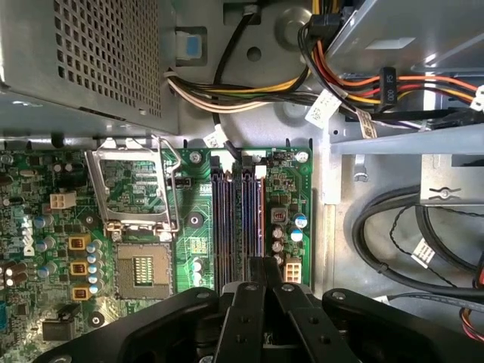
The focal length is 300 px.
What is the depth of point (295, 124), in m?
0.211
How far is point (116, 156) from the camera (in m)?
0.180
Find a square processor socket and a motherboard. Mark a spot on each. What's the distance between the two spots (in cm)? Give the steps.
Square processor socket: pixel (144, 264), depth ≈ 21.2 cm
Motherboard: pixel (110, 231), depth ≈ 20.9 cm
Gap across the image ≈ 3.3 cm
Depth gap = 21.2 - 20.9 = 0.3 cm
Straight-line distance = √(gap across the image² + depth gap²) = √(3.3² + 0.3²) = 3.3 cm
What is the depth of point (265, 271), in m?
0.142
